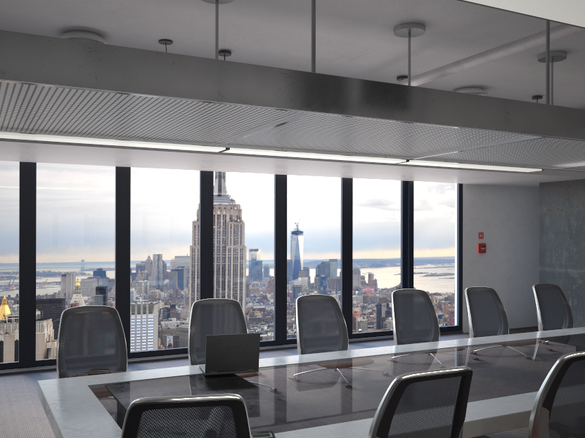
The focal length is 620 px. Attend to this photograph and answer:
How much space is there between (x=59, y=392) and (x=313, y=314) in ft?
7.39

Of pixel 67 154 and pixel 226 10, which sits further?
pixel 67 154

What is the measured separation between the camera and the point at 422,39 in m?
5.33

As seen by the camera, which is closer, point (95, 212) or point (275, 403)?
point (275, 403)

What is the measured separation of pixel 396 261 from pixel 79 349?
260 inches

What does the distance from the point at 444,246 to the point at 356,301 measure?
1.90 meters

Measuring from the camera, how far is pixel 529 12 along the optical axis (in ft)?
6.92

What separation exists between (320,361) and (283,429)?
1.64 meters

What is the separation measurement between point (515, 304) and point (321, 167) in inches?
211

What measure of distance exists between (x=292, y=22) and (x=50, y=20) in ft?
6.14

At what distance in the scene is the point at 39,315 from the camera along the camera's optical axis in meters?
7.62

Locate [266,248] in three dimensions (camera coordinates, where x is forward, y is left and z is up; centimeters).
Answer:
(907, 37, -44)

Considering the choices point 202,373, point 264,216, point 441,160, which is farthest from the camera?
point 264,216

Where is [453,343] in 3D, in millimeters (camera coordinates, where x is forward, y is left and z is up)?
(5388, -1390, -1080)

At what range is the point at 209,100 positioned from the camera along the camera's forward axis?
2.79 m

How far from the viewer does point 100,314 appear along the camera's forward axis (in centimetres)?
453

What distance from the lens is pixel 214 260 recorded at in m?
8.68

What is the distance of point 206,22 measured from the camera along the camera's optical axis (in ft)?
16.0

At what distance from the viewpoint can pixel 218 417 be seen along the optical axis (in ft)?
7.19

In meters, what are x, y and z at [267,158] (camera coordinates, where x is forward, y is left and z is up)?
(7.04, 0.28, 0.68)

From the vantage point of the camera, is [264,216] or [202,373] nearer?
[202,373]

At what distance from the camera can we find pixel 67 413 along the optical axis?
3.27 meters

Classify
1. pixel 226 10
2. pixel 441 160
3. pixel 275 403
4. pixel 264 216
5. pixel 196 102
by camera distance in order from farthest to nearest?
pixel 264 216 → pixel 441 160 → pixel 226 10 → pixel 275 403 → pixel 196 102
